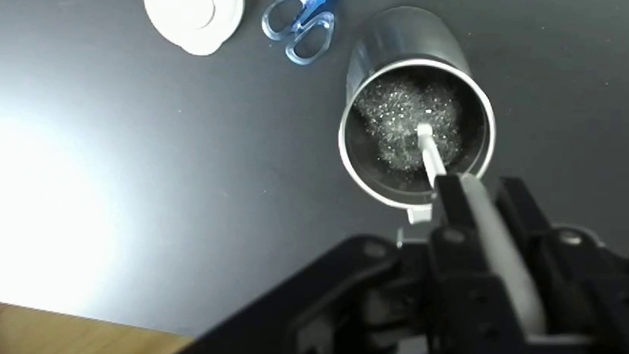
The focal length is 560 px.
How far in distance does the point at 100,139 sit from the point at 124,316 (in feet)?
0.679

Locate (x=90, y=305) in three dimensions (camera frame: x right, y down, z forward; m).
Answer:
(-0.244, 0.140, 0.660)

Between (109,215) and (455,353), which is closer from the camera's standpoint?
(455,353)

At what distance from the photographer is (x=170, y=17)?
51.1cm

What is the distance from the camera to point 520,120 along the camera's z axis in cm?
51.9

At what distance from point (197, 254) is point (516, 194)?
1.661 ft

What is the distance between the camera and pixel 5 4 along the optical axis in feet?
1.772

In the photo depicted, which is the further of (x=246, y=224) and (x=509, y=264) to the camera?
(x=246, y=224)

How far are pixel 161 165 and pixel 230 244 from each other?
0.352ft

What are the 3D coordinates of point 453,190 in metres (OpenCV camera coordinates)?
(0.039, 0.004, 0.155)

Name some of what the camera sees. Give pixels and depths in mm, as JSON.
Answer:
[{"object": "white stick", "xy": [497, 237], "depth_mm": 137}]

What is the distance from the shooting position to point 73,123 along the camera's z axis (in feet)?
1.897

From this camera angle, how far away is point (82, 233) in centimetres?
62.6

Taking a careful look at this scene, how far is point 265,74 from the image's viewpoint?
1.753 ft

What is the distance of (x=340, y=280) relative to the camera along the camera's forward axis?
0.110 metres

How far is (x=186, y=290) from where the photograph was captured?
638 millimetres

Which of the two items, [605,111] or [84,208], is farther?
[84,208]
